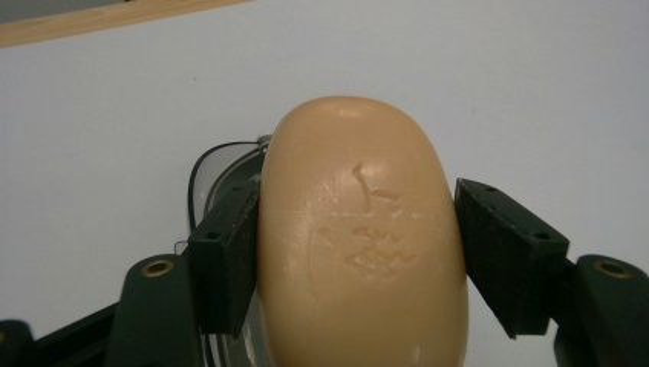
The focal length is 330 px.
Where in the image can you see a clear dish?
(210, 173)

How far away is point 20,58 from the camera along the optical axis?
265 millimetres

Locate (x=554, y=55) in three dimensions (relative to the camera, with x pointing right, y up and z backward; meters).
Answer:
(0.199, 0.111, -0.285)

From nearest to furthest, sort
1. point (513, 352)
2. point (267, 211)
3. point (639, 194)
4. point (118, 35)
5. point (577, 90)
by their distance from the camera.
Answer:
point (267, 211) < point (513, 352) < point (639, 194) < point (577, 90) < point (118, 35)

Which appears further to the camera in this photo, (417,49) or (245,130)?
(417,49)

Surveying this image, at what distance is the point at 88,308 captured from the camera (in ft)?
0.553

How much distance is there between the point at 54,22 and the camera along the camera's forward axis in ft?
0.993

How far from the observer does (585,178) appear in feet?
0.715

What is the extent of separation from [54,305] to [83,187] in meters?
0.071

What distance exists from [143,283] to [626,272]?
0.300 ft

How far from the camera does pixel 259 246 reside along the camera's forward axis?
86mm

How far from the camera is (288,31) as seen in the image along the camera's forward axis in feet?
0.961

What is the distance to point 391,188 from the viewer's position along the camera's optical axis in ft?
0.285

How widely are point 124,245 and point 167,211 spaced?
0.029 m

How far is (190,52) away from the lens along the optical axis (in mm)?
275

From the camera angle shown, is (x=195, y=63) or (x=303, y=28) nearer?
(x=195, y=63)

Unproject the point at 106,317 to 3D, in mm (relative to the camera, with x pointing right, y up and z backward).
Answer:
(-42, -26, -64)

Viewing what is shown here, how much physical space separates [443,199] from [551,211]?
0.157m
